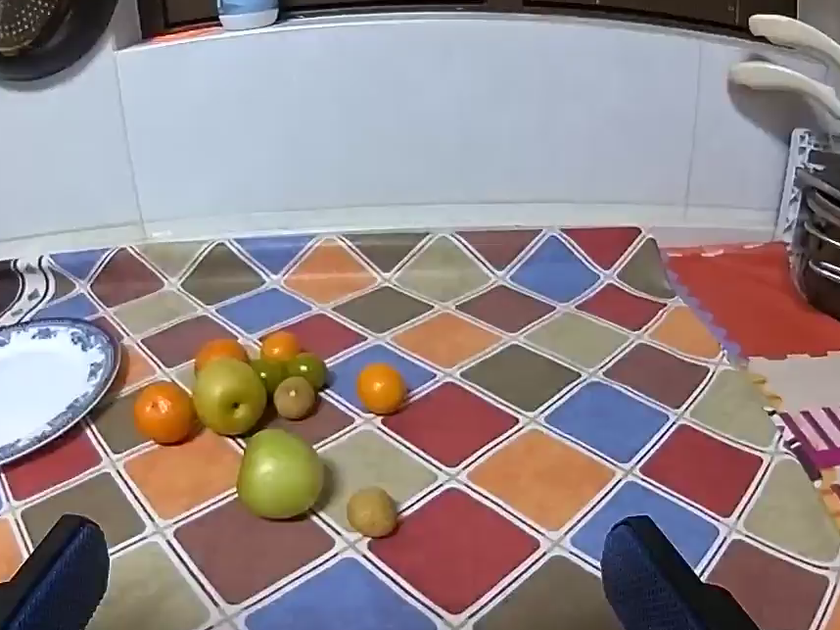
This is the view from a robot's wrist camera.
Q1. If only the right half of the picture were kept, would the green apple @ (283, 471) be cropped out?
A1. yes

Q2. If you covered the half of the photo that does show the green apple, which half would stay visible, left or right?
A2. right

